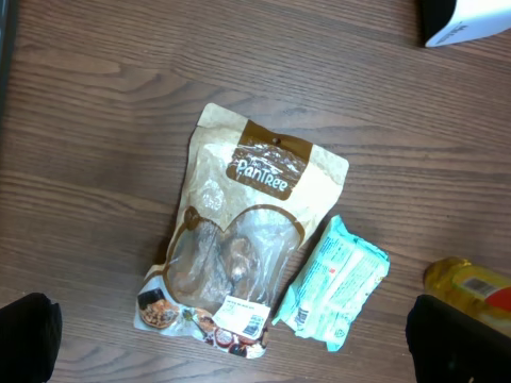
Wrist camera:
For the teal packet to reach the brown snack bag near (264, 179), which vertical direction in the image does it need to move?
up
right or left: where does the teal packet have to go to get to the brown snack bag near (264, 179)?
left
